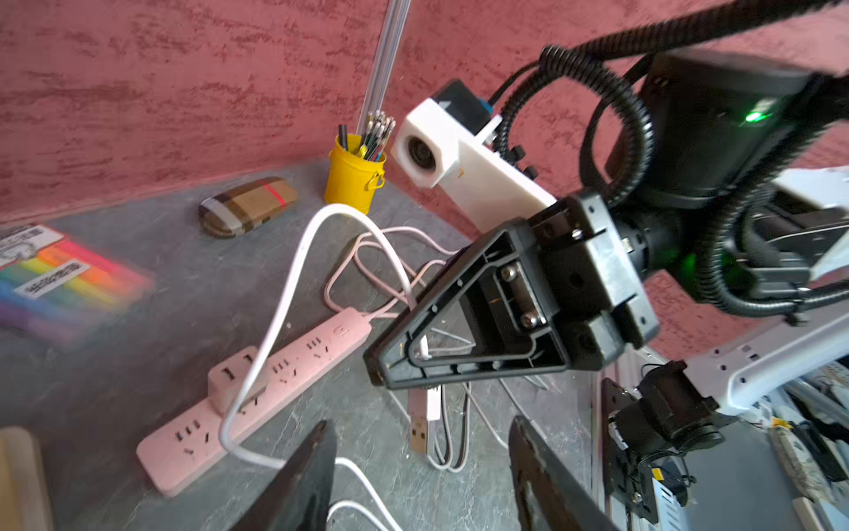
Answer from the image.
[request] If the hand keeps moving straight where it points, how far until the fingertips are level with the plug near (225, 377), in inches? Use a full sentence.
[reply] Counting only the direction the gripper points, the plug near (225, 377) is ahead of the jaw tips by 4.6 inches.
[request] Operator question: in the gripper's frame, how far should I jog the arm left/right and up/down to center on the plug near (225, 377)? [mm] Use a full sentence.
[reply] To center the plug near (225, 377) on the tool axis, the gripper moves 160 millimetres to the left and 100 millimetres down.
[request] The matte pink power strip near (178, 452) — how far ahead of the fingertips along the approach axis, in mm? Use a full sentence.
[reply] The fingertips would come level with the matte pink power strip near (178, 452) after a forward move of 83 millimetres.
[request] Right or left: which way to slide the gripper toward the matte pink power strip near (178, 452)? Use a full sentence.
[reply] The lateral correction needed for the matte pink power strip near (178, 452) is to the left.
